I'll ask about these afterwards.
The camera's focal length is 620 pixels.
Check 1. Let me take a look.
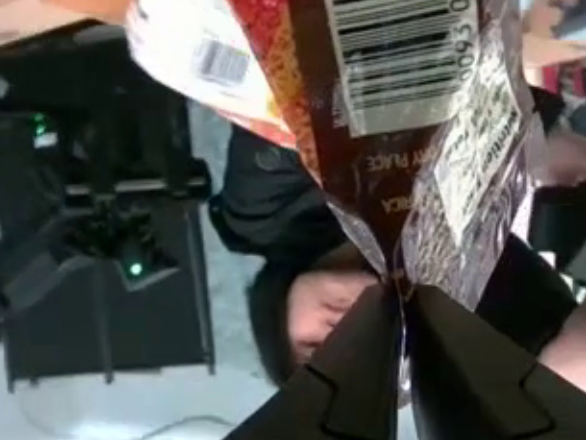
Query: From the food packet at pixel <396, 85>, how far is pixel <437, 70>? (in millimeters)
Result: 7 millimeters.
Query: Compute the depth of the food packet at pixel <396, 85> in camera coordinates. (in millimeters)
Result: 100 millimeters.
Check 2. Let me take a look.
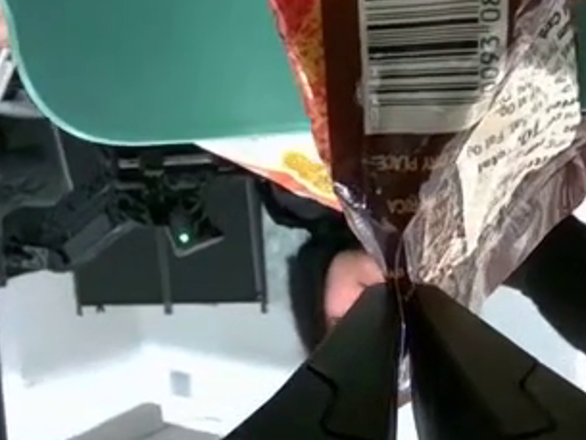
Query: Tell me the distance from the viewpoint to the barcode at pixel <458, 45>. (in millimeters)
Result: 95 millimeters.
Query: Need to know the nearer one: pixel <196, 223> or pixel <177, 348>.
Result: Pixel <196, 223>.
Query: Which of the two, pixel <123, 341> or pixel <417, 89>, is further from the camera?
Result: Pixel <123, 341>.
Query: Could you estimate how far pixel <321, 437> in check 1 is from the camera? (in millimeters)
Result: 60 millimeters.
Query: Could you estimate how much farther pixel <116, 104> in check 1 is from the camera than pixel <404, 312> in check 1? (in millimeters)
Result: 759 millimeters.
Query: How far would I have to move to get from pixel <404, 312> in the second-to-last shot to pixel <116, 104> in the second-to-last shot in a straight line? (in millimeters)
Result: 817 millimeters.
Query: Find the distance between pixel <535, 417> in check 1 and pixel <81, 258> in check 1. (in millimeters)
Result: 891 millimeters.
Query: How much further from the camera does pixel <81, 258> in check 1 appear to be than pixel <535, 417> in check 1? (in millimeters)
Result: 833 millimeters.
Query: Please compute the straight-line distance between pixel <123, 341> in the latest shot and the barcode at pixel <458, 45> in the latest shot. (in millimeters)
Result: 4210 millimeters.
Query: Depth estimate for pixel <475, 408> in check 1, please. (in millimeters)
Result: 69 millimeters.
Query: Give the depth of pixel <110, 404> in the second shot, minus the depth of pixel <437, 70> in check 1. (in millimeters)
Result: 3984 millimeters.
